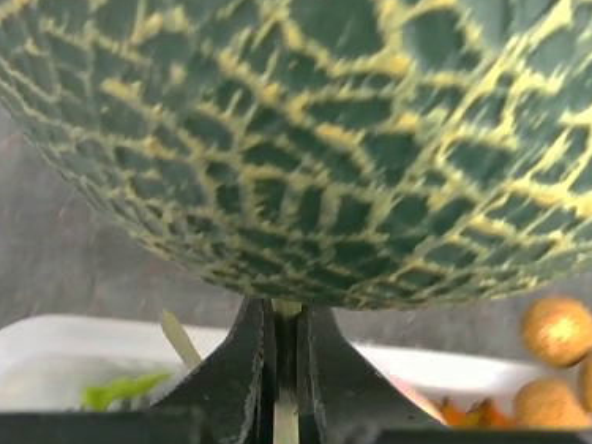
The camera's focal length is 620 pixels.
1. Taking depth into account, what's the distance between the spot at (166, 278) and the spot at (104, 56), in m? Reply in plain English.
The spot at (104, 56) lies at a distance from the spot at (166, 278) of about 0.271 m.
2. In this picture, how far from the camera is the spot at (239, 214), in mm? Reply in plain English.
The camera sees the spot at (239, 214) at a depth of 79 mm.
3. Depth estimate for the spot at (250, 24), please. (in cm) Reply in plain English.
From the viewpoint of this photo, the spot at (250, 24) is 6.1 cm away.
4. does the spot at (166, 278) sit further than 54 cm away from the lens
no
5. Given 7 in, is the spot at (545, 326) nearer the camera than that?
no
